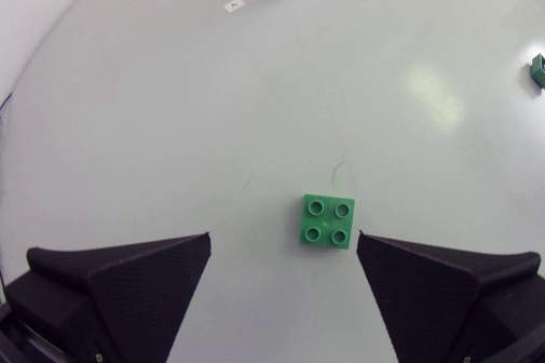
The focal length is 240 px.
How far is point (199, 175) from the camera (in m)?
0.178
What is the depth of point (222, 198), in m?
0.174
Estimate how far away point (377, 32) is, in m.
0.176
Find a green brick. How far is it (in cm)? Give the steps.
Pixel: (328, 211)
Opposite edges: (301, 218), (352, 224)
Span in pixels = sqrt((352 - 301)^2 + (224 - 218)^2) = 51 px
Real span: about 3.1 cm
Distance from the camera = focal length * real span / span in pixels = 240 * 3.1 / 51 = 14.6 cm
